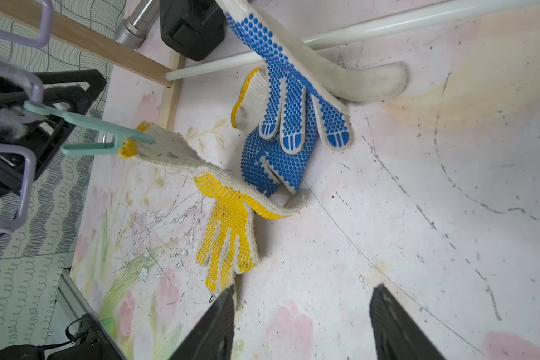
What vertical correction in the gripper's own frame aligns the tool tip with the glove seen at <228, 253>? Down: 11.9 cm
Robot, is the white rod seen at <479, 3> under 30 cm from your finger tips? Yes
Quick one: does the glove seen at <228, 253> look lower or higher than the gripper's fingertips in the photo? Higher
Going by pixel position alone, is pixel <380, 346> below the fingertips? Yes
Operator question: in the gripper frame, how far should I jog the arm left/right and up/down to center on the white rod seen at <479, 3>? Right: 12.7 cm, then up: 10.8 cm
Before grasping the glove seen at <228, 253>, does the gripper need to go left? Yes
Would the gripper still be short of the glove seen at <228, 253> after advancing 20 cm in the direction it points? No
